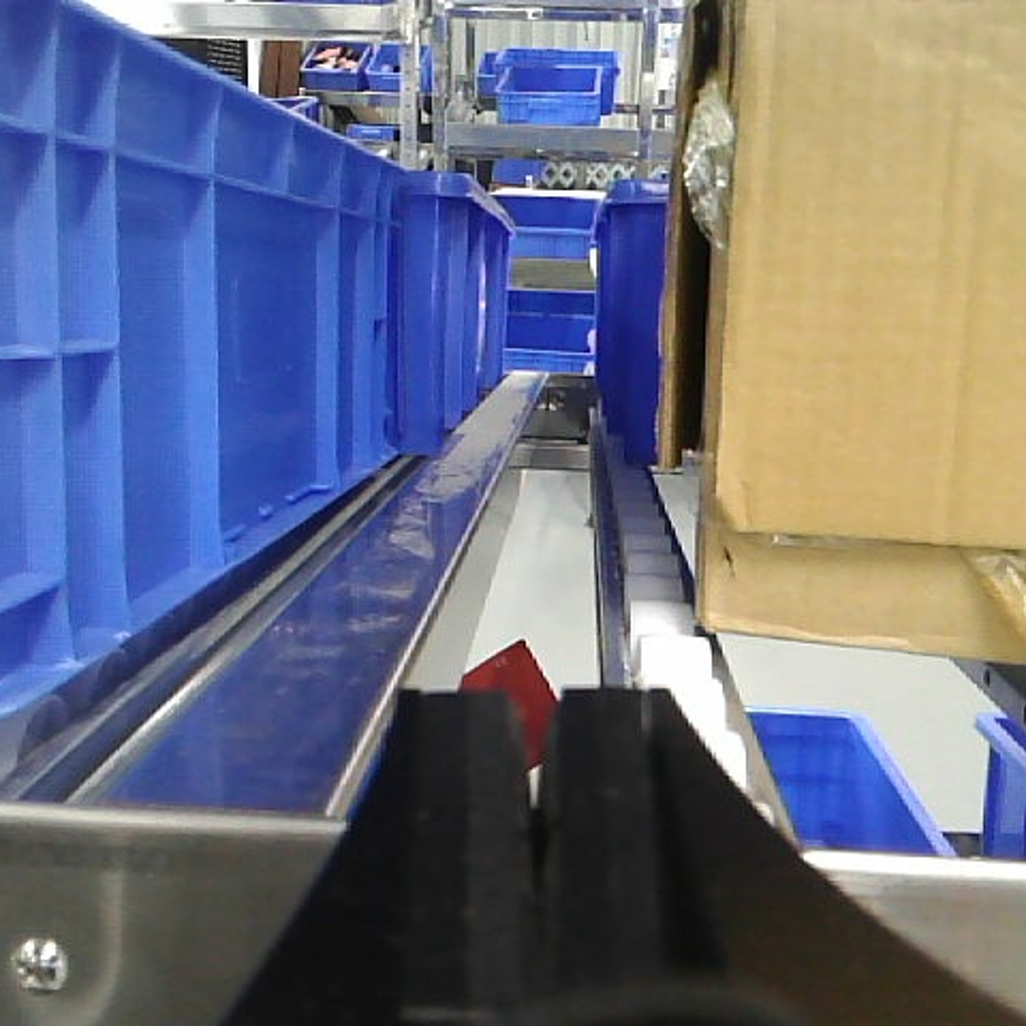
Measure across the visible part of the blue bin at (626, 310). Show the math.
Actual size: about 15.2 cm
Edge pixels: (621, 434), (633, 182)
Size in pixels = sqrt((633 - 621)^2 + (434 - 182)^2) = 252 px
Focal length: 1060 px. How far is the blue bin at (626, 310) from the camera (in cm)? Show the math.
Depth = focal length * actual size / size in pixels = 1060 * 15.2 / 252 = 63.9 cm
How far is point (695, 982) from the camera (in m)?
0.069
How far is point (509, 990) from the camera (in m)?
0.069
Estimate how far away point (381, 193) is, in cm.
51.8
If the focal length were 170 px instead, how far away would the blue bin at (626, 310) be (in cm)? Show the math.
Depth = focal length * actual size / size in pixels = 170 * 15.2 / 252 = 10.3 cm
